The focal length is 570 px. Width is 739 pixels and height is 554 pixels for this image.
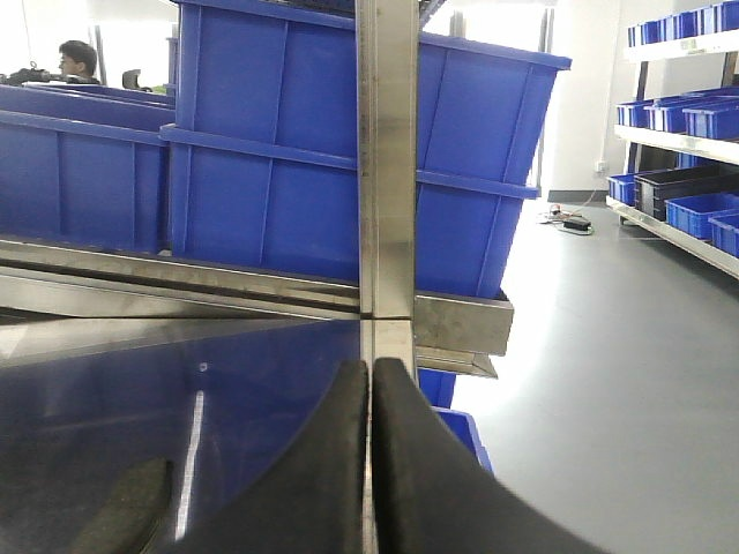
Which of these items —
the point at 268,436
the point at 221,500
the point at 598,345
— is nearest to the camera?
the point at 221,500

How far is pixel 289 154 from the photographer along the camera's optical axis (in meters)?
0.69

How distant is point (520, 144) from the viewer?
699mm

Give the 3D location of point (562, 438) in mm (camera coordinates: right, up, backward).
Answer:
(637, -589, -1886)

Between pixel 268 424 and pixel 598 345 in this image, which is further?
pixel 598 345

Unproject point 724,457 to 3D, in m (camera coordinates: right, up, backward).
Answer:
(1.103, -0.617, -1.780)

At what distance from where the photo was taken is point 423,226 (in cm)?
72.7

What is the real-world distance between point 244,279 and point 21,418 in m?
0.29

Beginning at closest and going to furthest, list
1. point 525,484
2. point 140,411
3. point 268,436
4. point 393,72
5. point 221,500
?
point 221,500
point 268,436
point 140,411
point 393,72
point 525,484

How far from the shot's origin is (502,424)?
77.15 inches

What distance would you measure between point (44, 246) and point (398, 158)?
0.44 metres

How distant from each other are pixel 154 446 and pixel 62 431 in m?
0.08

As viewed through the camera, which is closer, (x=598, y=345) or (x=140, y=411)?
(x=140, y=411)

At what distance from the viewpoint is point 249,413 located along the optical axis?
467mm

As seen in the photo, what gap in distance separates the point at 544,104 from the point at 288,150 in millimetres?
311

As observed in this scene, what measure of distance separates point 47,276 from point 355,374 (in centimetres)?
67.1

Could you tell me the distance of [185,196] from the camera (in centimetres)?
72.7

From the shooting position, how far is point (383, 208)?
625 millimetres

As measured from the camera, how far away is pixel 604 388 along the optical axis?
7.153 feet

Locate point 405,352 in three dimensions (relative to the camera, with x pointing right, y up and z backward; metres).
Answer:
(0.037, -0.094, -0.574)

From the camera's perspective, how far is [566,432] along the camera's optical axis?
191.4 cm

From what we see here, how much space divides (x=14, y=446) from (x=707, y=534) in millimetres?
1660

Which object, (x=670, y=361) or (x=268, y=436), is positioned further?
(x=670, y=361)
